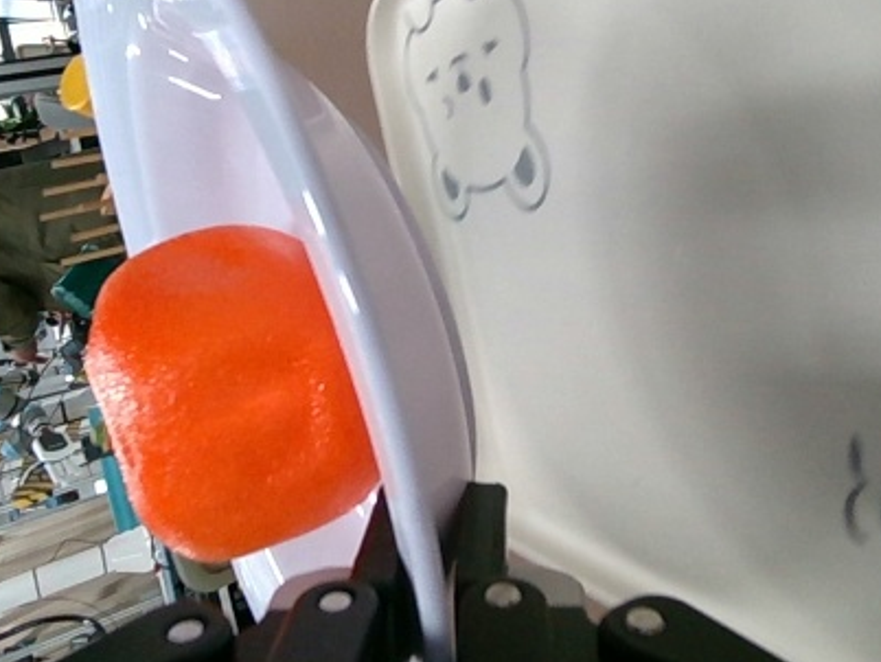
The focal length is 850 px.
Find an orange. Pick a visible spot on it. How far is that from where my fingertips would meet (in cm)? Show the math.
Where the fingertips would meet: at (442, 527), depth ≈ 16.4 cm
Orange: at (226, 391), depth ≈ 15.4 cm
Ahead = object depth - fingertip depth = 15.4 - 16.4 = -1.0 cm
Right of the fingertips ≈ -3.9 cm
Down from the fingertips ≈ -2.8 cm
Distance = √(ahead² + right² + down²) = √((-1.0)² + (-3.9)² + (-2.8)²) = 4.9 cm
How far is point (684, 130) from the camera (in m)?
0.25
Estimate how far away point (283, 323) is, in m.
0.16
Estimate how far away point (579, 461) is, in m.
0.34
